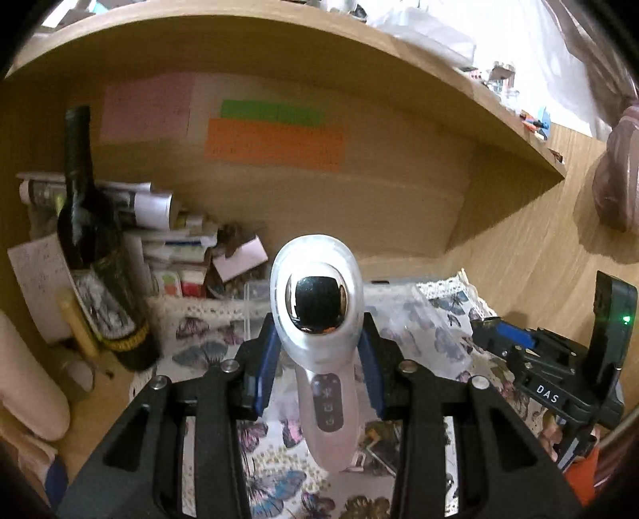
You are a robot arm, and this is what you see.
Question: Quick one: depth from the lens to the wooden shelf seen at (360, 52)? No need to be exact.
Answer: 12 centimeters

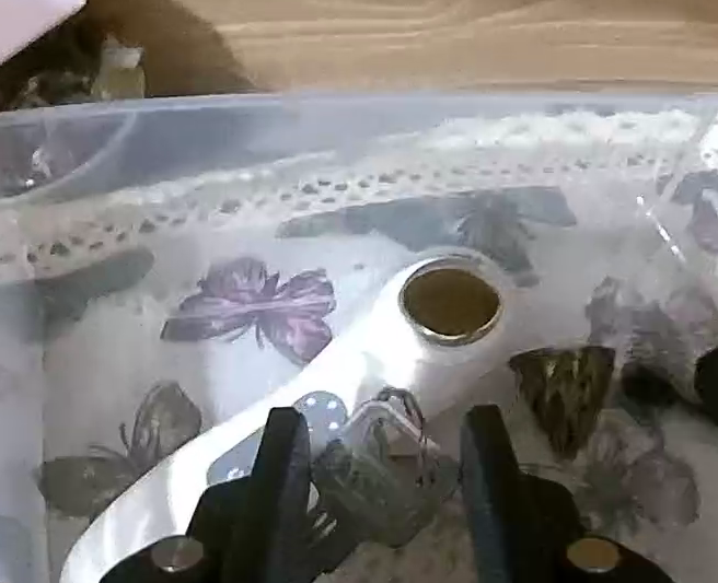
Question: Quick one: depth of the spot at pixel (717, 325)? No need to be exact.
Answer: 25 centimeters

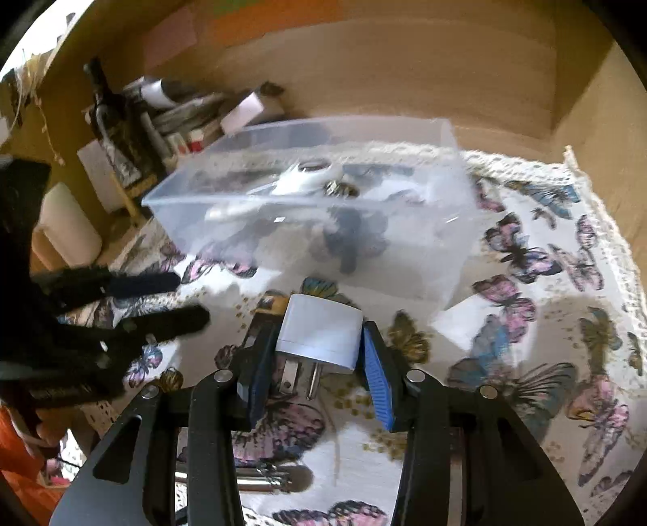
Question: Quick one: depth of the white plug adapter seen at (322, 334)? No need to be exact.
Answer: 10 centimeters

